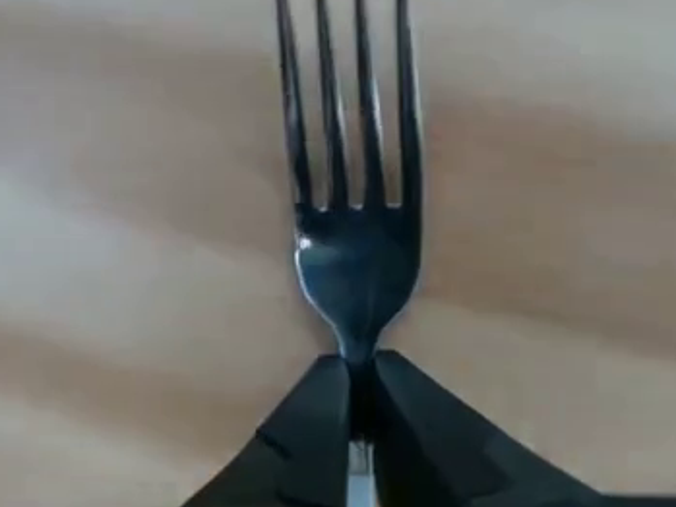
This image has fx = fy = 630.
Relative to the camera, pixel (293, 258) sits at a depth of 112 mm.
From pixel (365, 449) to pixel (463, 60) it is 63 mm.
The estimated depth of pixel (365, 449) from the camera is 97 mm.
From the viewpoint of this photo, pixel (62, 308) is 119 mm away.
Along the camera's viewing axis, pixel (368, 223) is 104 mm out.
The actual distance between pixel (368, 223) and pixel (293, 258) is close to 16 mm.
